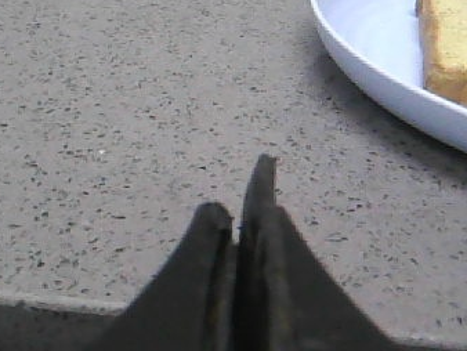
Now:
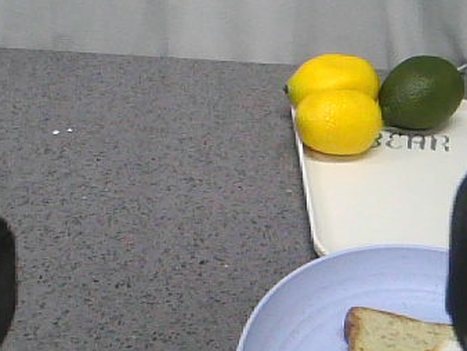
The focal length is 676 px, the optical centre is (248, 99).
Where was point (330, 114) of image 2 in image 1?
out of view
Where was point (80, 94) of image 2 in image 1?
out of view
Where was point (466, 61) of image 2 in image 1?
out of view
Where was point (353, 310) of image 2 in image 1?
out of view
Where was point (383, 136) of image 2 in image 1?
out of view
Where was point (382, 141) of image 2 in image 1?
out of view
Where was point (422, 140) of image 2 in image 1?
out of view
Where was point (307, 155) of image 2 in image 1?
out of view
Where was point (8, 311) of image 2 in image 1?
on the gripper
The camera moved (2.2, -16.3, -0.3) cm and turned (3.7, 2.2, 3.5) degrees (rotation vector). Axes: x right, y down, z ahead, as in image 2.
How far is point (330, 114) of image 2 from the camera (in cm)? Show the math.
Same point in image 1: out of view, so can't triangulate
Depth ≈ 55.2 cm
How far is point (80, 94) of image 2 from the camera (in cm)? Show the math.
Same point in image 1: out of view, so can't triangulate
Depth ≈ 65.0 cm
